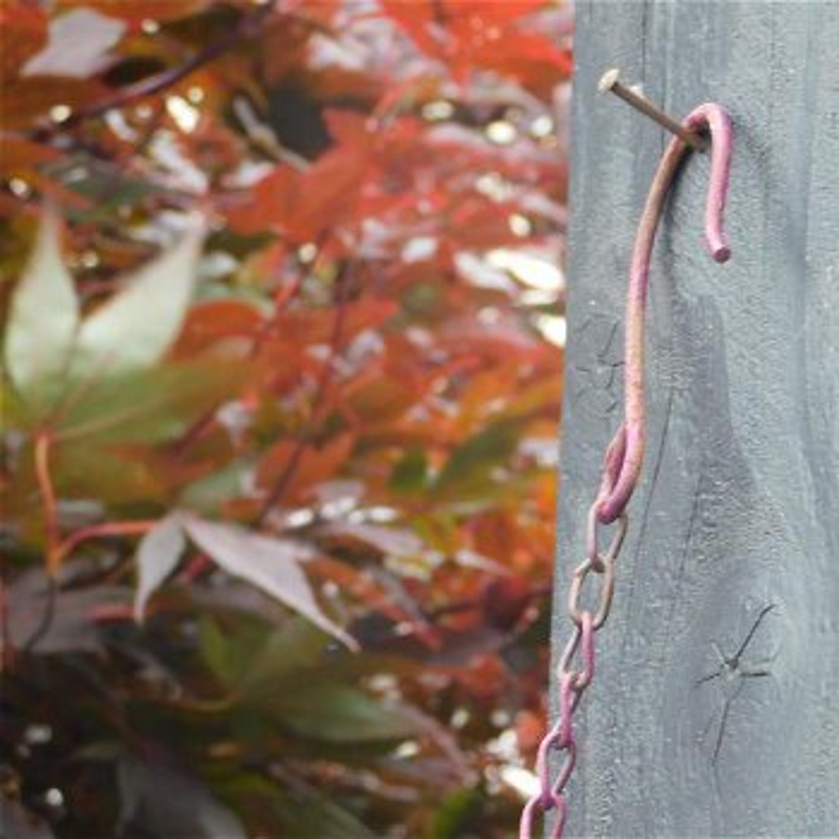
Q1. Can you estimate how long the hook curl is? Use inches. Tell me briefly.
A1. 2.7 inches, roughly.

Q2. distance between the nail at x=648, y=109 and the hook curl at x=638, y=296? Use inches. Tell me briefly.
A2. approx 1.2 inches

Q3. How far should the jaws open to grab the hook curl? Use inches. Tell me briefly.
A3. 0.7 inches or so.

